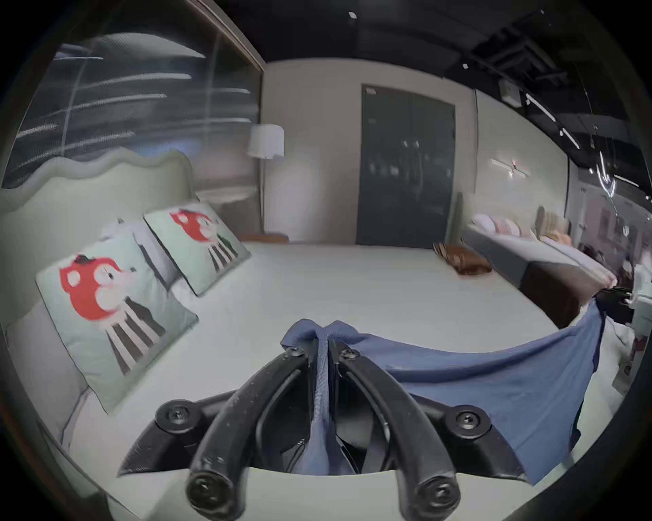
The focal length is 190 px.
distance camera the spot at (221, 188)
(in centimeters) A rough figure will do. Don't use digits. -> one hundred fifty-nine centimetres
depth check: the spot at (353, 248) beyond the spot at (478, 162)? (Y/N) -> N
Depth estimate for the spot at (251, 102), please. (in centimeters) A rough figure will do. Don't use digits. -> one hundred seventy-nine centimetres
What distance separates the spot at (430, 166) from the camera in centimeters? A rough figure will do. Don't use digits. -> two hundred twenty-nine centimetres
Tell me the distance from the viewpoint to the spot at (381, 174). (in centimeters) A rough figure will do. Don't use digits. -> two hundred forty-one centimetres
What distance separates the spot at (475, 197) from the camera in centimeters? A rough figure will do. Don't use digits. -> two hundred twenty-three centimetres
